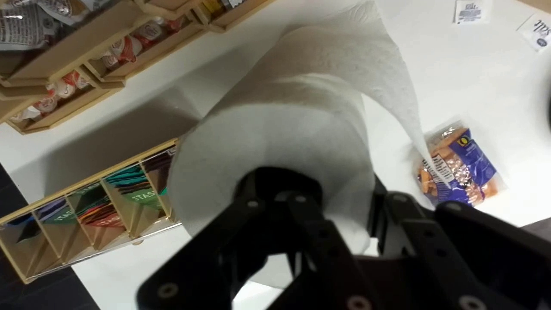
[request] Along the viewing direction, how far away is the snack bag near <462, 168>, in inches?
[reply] 15.1
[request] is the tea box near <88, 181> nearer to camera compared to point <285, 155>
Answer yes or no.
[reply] no
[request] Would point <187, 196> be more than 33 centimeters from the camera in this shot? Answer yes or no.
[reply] no
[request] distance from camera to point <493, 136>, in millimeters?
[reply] 397
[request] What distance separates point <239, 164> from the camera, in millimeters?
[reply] 145
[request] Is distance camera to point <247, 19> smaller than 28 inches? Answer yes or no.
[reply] yes
